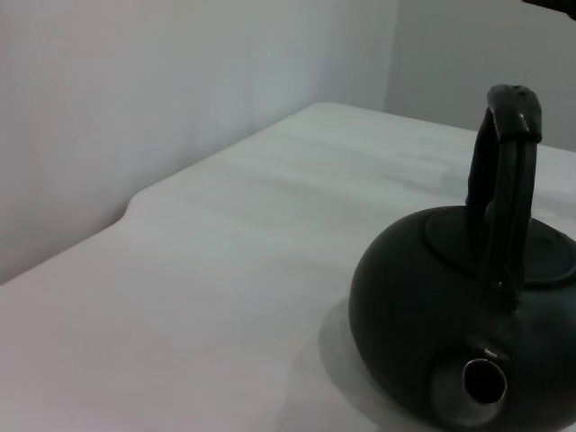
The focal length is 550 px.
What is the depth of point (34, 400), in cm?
28.1
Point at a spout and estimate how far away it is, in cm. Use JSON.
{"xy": [469, 389], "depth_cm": 18.5}
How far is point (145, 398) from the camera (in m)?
0.286
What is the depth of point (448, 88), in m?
0.874
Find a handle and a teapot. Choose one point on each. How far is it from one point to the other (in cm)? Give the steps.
Handle: pixel (502, 171), depth ≈ 22.9 cm
Teapot: pixel (463, 305), depth ≈ 23.8 cm
Offset across the image ≈ 5.9 cm
Depth offset = 23.8 − 22.9 = 0.9 cm
Distance = √(offset across the image² + depth offset²) = √(5.9² + 0.9²) = 6.0 cm
